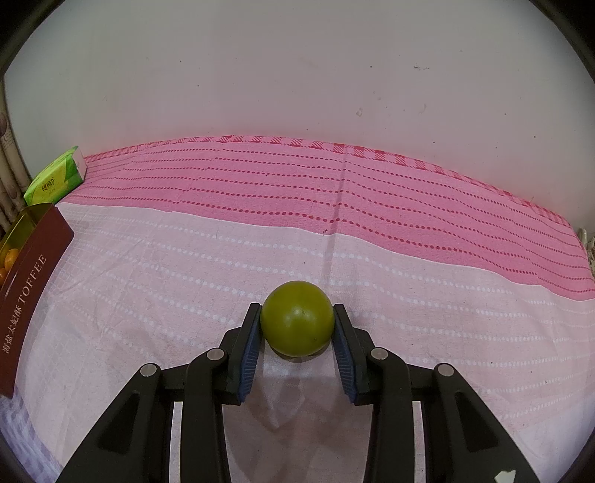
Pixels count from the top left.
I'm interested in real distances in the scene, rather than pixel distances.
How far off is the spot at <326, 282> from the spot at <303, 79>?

Just about 22.2 centimeters.

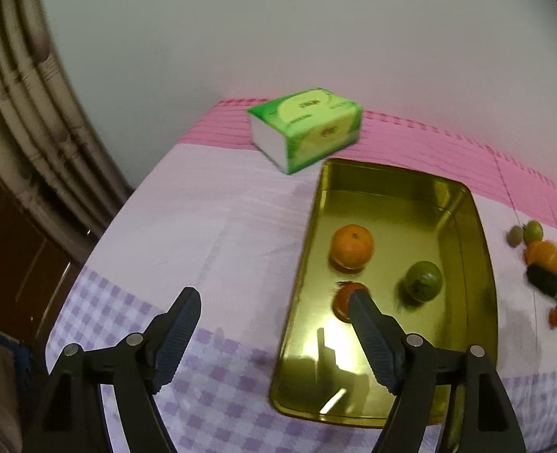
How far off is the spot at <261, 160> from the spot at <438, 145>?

Just about 28.8 centimeters.

